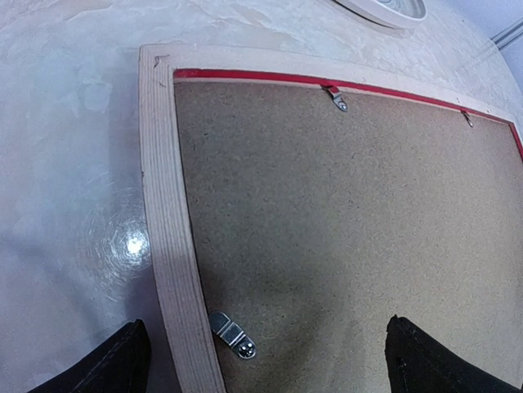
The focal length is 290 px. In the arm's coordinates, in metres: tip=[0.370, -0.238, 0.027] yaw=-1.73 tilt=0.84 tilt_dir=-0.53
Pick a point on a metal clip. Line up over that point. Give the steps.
Metal clip: pixel (224, 327)
Spot straight below the gripper: (252, 334)
Offset right in the image ~ -0.012 m
Offset up in the image ~ 0.003 m
Image right, in the arm's axes = (cos(yaw), sin(yaw)) = (cos(-1.73), sin(-1.73)) = (-0.159, -0.987)
Image up, in the arm's axes = (-sin(yaw), cos(yaw)) = (0.987, -0.159)
Move = offset right * image right + offset up * image up = -0.012 * (-0.159, -0.987) + 0.003 * (0.987, -0.159) = (0.005, 0.011) m
Goal = tip + move = (0.370, -0.238) + (0.005, 0.011) = (0.375, -0.227) m
Length of the move = sqrt(0.005**2 + 0.011**2) = 0.012 m
Lined up to begin with (within 0.02 m)? 0.012 < 0.02, so yes
